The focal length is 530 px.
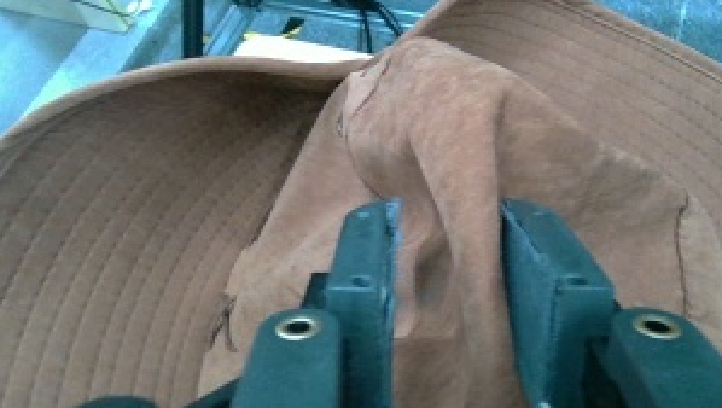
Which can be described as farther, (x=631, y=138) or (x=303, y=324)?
(x=631, y=138)

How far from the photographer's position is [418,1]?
140.0cm

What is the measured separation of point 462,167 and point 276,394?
0.07 meters

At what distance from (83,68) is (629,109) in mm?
1576

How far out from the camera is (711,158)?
194 mm

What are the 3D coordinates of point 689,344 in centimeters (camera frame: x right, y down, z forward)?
(4.3, 1.8, 6.5)

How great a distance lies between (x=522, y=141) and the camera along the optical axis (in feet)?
0.42

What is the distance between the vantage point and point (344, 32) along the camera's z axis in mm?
1384

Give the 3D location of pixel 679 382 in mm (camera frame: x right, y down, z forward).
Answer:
(38, 21, 59)

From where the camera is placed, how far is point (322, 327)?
0.242 ft

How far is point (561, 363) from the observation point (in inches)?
3.10

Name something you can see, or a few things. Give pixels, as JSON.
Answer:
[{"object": "crown", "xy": [443, 167]}]

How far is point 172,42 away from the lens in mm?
1454

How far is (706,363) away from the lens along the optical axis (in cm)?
6.1

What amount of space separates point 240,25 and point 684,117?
1416 mm

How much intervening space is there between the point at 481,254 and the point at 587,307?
0.03 metres
